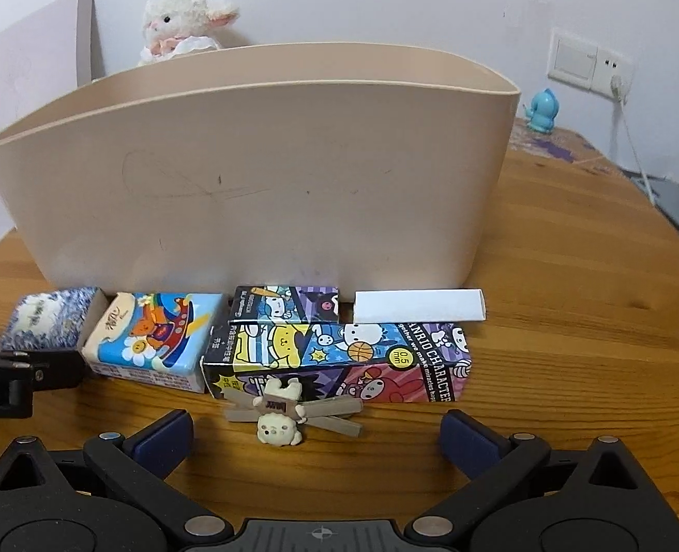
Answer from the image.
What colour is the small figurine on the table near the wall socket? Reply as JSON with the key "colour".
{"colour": "blue"}
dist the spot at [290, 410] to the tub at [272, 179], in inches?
approximately 3.5 in
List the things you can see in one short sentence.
I can see a large bin, several small printed packages, a plain white box, a small animal figure with flat strips, a plush toy, a blue figurine and a wall socket on or around a wooden table.
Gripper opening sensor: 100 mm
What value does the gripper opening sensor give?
100 mm
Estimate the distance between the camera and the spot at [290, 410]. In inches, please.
approximately 5.6 in
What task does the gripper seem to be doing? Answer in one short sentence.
It seems to be about to pick up one of the small items on the table, perhaps to put it in the bin.
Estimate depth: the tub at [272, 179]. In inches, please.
approximately 5.7 in
